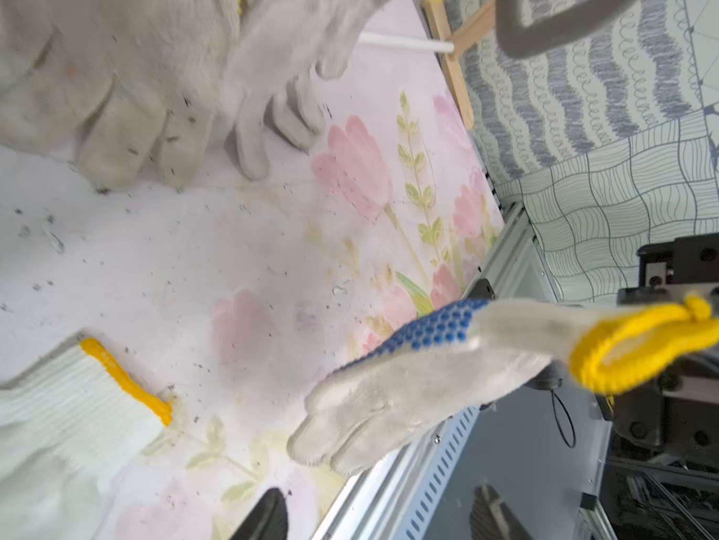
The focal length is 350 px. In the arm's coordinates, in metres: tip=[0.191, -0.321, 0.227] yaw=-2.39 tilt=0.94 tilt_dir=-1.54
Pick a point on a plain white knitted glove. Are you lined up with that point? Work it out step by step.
Plain white knitted glove: pixel (2, 466)
Going straight down, the gripper lands at: (178, 426)
Error right in the picture ≈ -0.085 m
Error up in the picture ≈ -0.011 m
Picture right, in the arm's axes = (cos(yaw), sin(yaw)) = (cos(-2.39), sin(-2.39)) = (-0.731, -0.683)
Picture up, in the arm's axes = (-sin(yaw), cos(yaw)) = (0.683, -0.731)
Move = error right × picture right + error up × picture up = -0.085 × (-0.731, -0.683) + (-0.011) × (0.683, -0.731) = (0.055, 0.066) m
Target = tip + move = (0.191, -0.321) + (0.055, 0.066) = (0.246, -0.255) m
Length of the move = √(0.055² + 0.066²) = 0.086 m
Lined up (within 0.02 m)? 0.086 ≥ 0.02, so no
